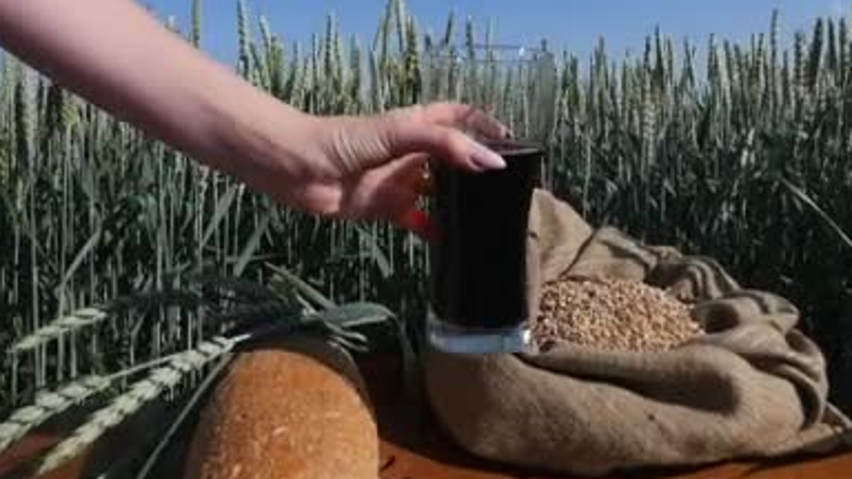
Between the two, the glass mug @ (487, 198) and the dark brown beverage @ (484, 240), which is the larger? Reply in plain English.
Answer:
The glass mug is larger.
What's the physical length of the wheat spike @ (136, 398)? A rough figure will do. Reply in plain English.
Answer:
I'd put the wheat spike @ (136, 398) at 0.11 m.
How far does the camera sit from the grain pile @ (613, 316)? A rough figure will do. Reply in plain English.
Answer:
1.00 m, roughly.
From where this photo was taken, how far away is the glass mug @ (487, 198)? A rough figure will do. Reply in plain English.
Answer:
Depth: 0.84 m.
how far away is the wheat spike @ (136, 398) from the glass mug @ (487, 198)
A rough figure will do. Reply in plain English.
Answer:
The distance is about 0.22 m.
